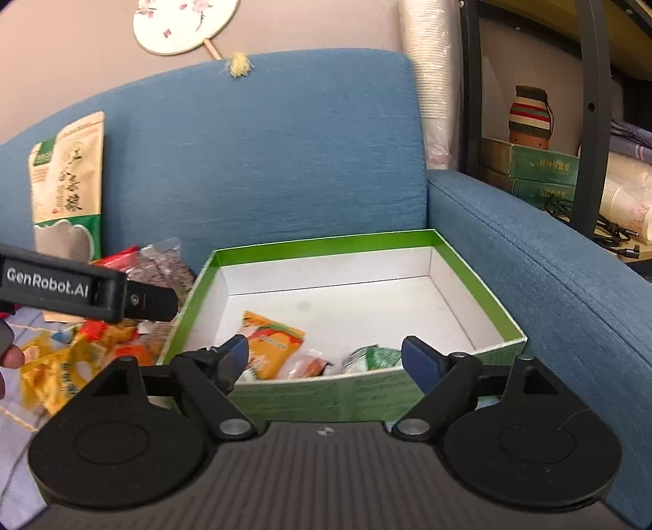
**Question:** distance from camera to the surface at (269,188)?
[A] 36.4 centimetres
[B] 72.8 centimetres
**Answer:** [A] 36.4 centimetres

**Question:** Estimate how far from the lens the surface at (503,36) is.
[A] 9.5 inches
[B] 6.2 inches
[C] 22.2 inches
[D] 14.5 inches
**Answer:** [D] 14.5 inches

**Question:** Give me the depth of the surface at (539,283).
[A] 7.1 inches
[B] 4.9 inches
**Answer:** [A] 7.1 inches

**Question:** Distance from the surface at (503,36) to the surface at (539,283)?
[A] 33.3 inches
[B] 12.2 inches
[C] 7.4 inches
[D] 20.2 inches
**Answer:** [D] 20.2 inches

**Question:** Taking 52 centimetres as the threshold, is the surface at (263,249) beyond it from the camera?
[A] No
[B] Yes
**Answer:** [A] No

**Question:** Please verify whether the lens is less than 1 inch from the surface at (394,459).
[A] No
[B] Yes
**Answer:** [A] No

